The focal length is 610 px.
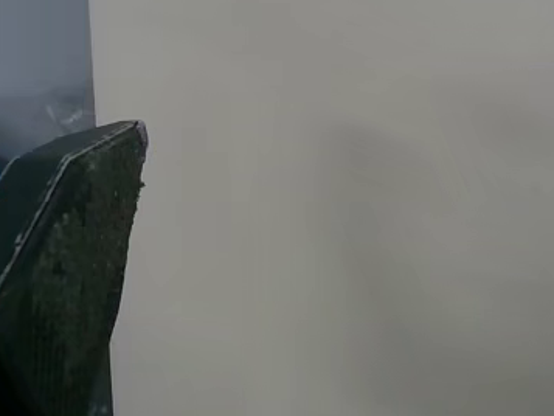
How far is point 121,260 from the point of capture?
89 mm

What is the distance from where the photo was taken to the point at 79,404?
7.2 centimetres

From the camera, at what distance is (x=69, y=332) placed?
0.228 feet

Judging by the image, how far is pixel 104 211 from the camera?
80 mm

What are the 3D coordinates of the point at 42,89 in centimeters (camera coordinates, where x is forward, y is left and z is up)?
(89.8, 34.0, 17.4)

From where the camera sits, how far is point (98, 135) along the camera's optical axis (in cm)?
8.9

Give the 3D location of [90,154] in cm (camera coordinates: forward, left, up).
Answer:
(7.7, 2.3, 0.7)

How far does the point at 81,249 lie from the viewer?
7.2 centimetres

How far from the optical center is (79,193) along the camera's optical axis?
0.072m

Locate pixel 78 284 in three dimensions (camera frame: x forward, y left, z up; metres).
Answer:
(0.071, 0.022, -0.009)

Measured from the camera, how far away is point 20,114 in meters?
0.923

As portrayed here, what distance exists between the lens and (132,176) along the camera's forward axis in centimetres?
9.6
